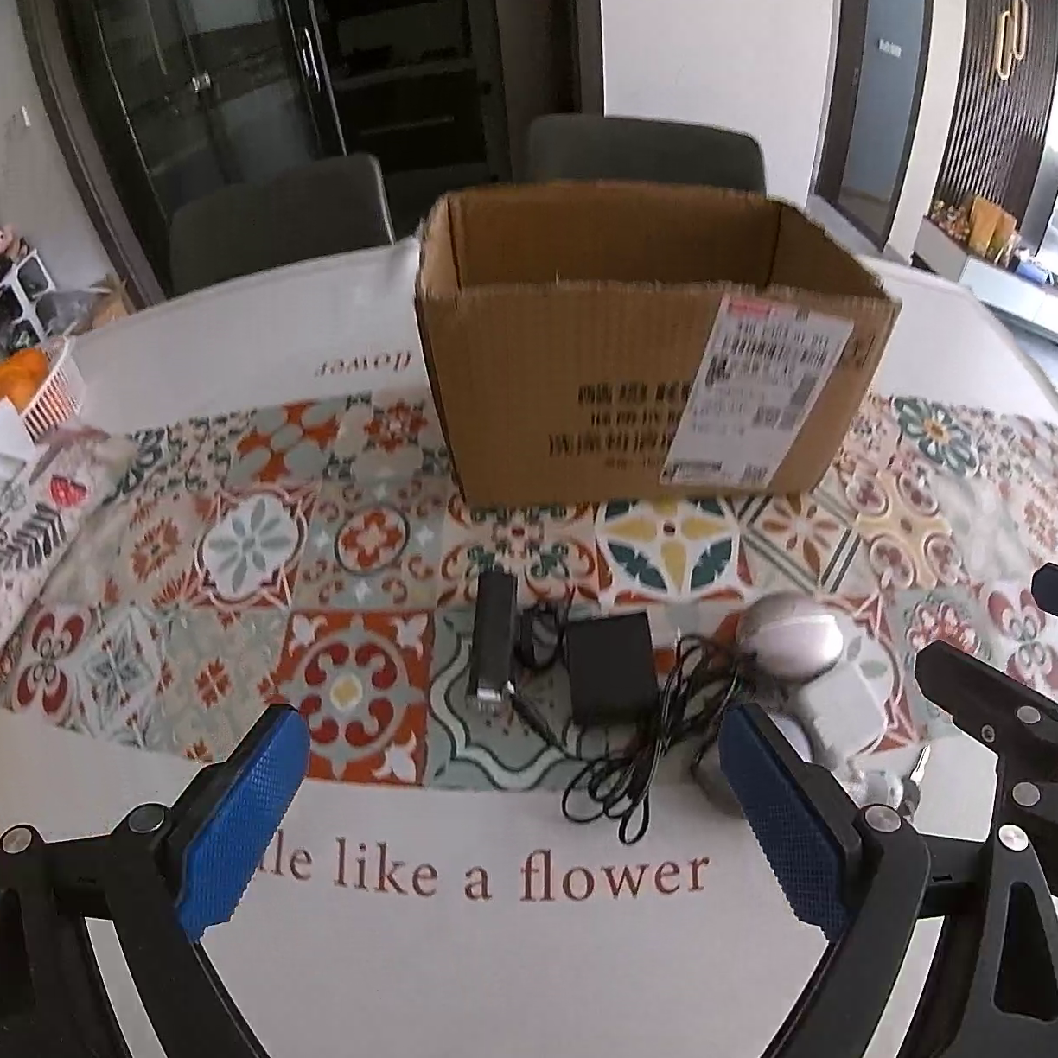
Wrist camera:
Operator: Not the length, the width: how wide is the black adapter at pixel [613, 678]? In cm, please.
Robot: 4.1 cm
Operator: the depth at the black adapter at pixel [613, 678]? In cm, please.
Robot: 24.1 cm
